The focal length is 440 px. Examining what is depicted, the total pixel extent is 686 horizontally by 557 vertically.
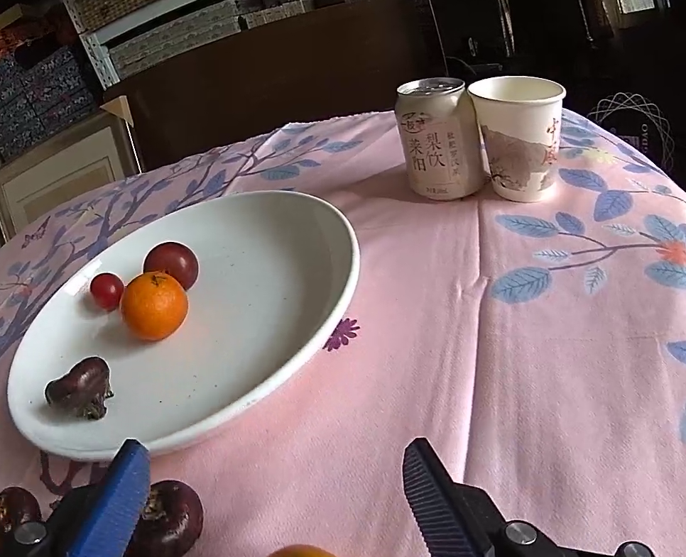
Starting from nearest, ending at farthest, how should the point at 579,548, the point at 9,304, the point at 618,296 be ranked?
the point at 579,548
the point at 618,296
the point at 9,304

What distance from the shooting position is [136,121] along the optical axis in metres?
1.113

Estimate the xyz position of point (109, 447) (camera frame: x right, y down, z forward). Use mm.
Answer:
(-123, 89, 197)

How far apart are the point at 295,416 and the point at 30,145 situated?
1577 millimetres

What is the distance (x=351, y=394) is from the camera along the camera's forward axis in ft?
0.702

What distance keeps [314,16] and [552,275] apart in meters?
0.983

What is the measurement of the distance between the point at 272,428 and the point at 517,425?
0.118 m

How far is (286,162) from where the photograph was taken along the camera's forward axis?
477 millimetres

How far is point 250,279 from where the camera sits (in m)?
0.305

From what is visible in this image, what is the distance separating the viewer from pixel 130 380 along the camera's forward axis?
24.7cm

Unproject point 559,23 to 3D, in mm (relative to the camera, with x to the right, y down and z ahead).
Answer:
(1204, -1392, 1860)

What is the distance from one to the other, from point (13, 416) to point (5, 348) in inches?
7.37

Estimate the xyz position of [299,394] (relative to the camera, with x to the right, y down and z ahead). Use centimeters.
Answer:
(-2.2, 6.0, 22.0)

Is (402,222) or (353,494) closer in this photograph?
(353,494)

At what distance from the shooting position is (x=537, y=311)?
224 mm

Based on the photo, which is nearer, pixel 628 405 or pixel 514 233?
pixel 628 405

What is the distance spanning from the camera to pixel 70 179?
113.9 centimetres

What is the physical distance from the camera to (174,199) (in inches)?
19.04

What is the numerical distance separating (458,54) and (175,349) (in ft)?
3.141

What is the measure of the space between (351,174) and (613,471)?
0.342 m

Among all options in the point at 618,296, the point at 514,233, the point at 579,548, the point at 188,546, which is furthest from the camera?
the point at 514,233

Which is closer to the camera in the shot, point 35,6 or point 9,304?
point 9,304

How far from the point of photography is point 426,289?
0.263 metres
